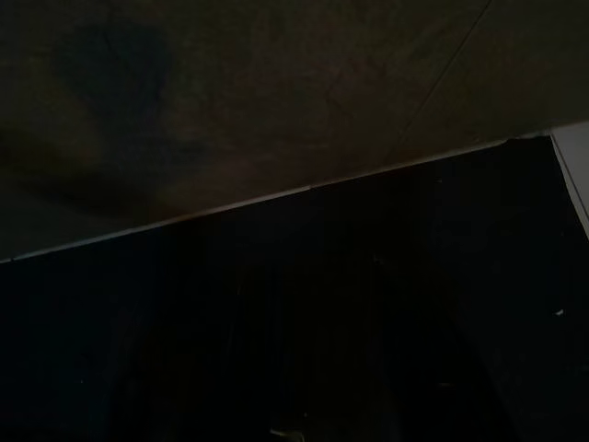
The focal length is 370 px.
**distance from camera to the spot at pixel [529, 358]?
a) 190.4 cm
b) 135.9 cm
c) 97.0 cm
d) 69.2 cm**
d

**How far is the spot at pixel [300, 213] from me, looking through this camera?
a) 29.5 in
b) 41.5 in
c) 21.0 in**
a

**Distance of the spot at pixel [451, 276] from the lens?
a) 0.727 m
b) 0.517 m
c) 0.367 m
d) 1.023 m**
a

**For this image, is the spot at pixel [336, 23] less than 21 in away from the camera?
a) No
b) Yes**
b

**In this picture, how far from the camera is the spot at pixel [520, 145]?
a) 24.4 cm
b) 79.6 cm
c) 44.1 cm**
b

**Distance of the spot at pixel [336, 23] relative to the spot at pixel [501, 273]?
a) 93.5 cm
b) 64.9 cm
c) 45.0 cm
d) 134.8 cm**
b

